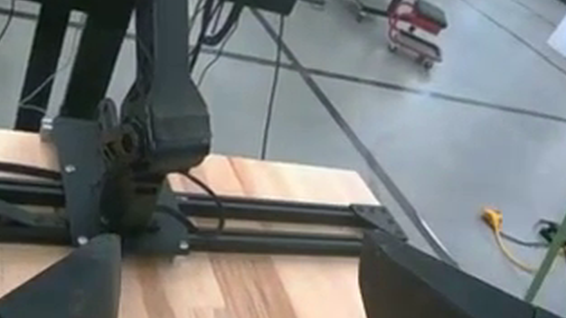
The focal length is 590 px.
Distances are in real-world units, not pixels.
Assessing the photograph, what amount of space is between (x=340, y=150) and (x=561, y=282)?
43.07 inches

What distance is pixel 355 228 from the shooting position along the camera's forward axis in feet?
2.561

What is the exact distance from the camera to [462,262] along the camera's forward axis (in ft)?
8.342

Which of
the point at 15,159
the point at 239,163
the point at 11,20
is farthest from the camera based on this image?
the point at 11,20

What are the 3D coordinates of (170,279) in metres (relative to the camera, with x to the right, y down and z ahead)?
(-0.114, 0.121, 0.582)

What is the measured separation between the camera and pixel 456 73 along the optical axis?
4535mm

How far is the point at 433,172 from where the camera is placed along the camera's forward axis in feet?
10.190

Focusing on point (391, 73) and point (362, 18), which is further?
point (362, 18)

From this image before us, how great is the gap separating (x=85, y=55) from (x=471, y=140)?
2988mm

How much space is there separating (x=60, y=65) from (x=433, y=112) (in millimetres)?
2659

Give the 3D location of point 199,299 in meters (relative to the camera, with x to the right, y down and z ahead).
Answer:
(-0.084, 0.139, 0.579)

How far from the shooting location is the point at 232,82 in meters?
2.980

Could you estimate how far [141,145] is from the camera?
1.696ft

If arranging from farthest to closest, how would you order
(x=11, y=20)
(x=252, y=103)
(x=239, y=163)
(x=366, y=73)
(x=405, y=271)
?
(x=366, y=73), (x=252, y=103), (x=11, y=20), (x=239, y=163), (x=405, y=271)

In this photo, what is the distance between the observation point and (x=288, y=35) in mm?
3798

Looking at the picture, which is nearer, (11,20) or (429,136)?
(11,20)

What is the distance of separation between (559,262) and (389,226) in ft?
7.876

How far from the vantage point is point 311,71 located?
3493 mm

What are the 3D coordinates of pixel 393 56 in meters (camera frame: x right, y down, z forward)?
(0.745, -0.713, 4.253)

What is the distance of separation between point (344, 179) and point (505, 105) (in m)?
3.820

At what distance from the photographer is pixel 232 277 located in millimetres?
625

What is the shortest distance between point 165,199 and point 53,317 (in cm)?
56.9

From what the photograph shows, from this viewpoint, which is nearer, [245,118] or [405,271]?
[405,271]
